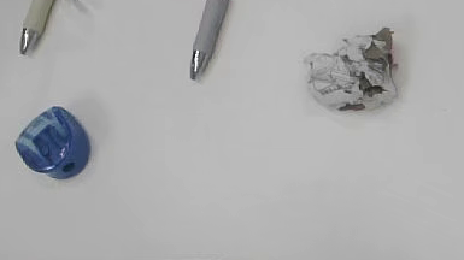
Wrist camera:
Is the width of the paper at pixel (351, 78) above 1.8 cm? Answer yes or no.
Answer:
yes
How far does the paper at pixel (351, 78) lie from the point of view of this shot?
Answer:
About 30.1 cm from the camera.
